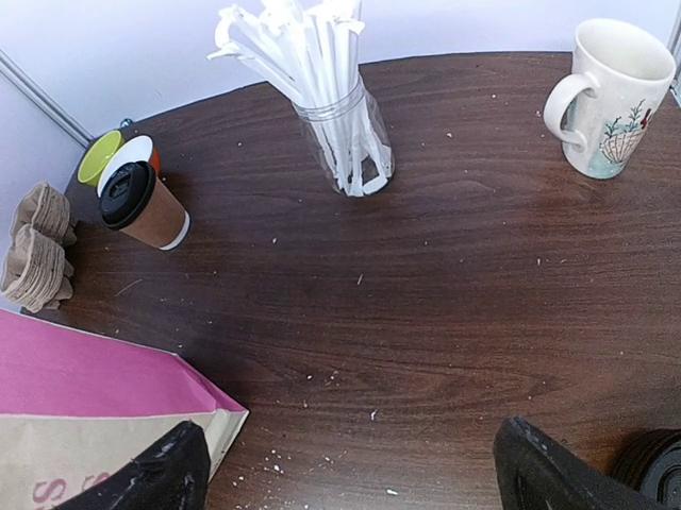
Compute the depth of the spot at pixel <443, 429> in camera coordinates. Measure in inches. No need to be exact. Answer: 10 inches
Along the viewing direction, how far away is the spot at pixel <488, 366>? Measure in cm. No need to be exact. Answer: 27 centimeters
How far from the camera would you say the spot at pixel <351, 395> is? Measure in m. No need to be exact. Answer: 0.29 meters
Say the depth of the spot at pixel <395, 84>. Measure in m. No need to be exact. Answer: 0.44 meters
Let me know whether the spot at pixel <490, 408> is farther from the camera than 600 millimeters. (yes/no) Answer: No
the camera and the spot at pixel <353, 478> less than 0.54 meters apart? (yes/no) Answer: Yes
